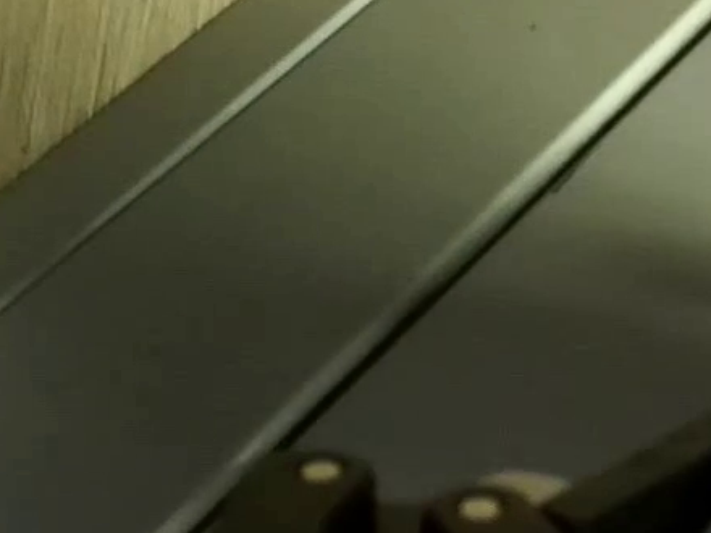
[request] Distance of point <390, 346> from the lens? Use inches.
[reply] 8.9 inches
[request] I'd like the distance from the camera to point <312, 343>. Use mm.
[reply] 230 millimeters
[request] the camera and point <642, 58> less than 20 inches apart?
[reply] yes
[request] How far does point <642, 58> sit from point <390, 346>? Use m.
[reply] 0.081 meters
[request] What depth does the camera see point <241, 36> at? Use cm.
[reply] 31.2 centimeters
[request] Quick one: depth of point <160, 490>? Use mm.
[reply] 221 millimeters
